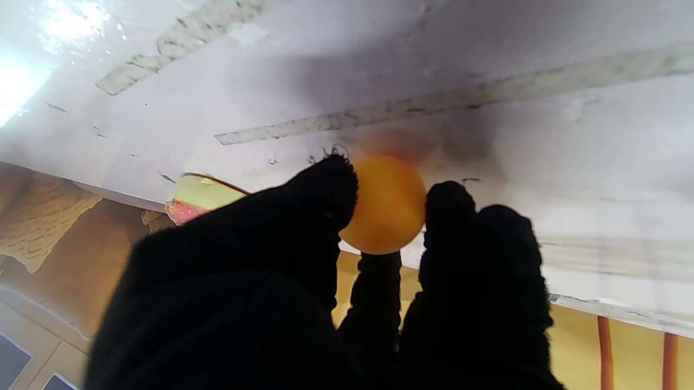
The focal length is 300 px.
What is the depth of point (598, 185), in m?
0.10
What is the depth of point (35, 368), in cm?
43.4
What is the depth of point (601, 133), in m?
0.08
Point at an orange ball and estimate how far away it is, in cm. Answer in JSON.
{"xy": [386, 222], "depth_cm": 11.2}
